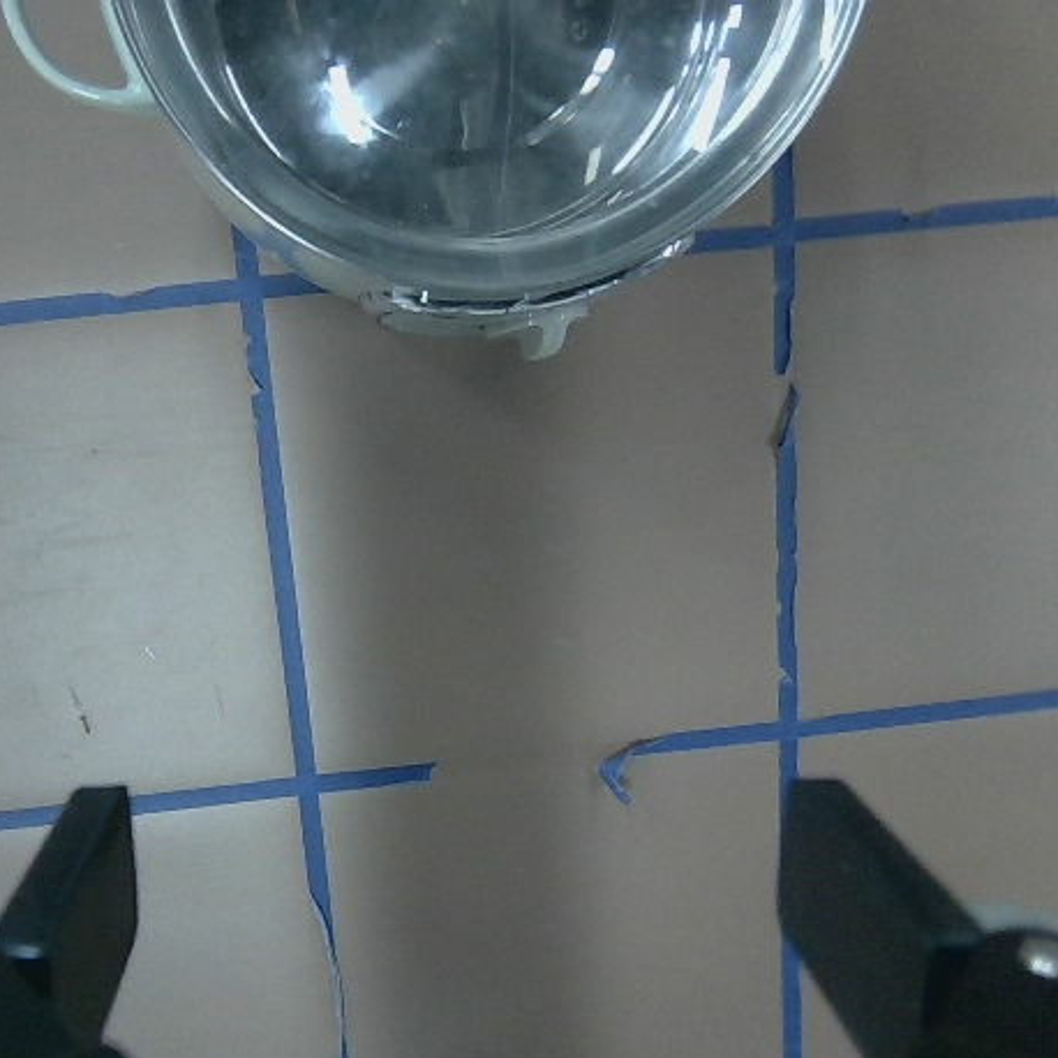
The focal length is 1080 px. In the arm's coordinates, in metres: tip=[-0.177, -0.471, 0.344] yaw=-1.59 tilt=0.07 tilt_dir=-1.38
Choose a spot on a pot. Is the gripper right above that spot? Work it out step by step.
Pot: pixel (474, 142)
Where the gripper would land: (368, 492)
Offset right in the image ≈ 0.043 m
Offset up in the image ≈ 0.146 m
Image right, in the arm's axes = (cos(yaw), sin(yaw)) = (cos(-1.59), sin(-1.59)) = (-0.019, -1.000)
Image up, in the arm's axes = (-sin(yaw), cos(yaw)) = (1.000, -0.019)
Move = offset right × image right + offset up × image up = 0.043 × (-0.019, -1.000) + 0.146 × (1.000, -0.019) = (0.145, -0.046) m
Target = tip + move = (-0.177, -0.471) + (0.145, -0.046) = (-0.032, -0.517) m
Distance to move = √(0.145² + (-0.046)²) = 0.152 m
Lined up (within 0.02 m)? 0.152 ≥ 0.02, so no
